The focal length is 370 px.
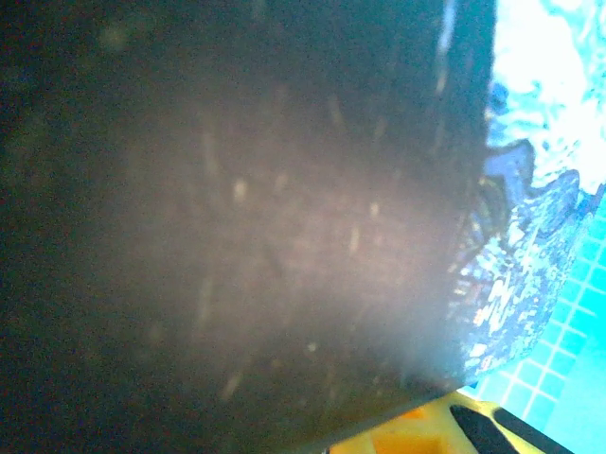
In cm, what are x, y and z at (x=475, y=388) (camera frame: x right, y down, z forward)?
(28.6, 26.8, 60.4)

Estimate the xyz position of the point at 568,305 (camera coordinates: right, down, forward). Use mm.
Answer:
(433, 128, 594)

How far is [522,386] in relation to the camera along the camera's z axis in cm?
58.8

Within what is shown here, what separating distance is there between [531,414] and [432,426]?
0.680 m

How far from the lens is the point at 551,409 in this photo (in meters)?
0.573

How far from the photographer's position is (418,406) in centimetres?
6.1

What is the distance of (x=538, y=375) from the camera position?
23.05 inches

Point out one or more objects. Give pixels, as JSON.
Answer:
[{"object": "tin", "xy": [530, 236]}]

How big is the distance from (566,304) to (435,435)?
2.249 ft

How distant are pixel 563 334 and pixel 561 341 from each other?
0.51 inches

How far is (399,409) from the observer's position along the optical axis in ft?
0.189

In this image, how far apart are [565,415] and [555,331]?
0.415 feet

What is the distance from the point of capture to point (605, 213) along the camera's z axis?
601 millimetres

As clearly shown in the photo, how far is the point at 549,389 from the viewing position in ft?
1.897

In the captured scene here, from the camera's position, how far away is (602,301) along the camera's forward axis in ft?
1.911
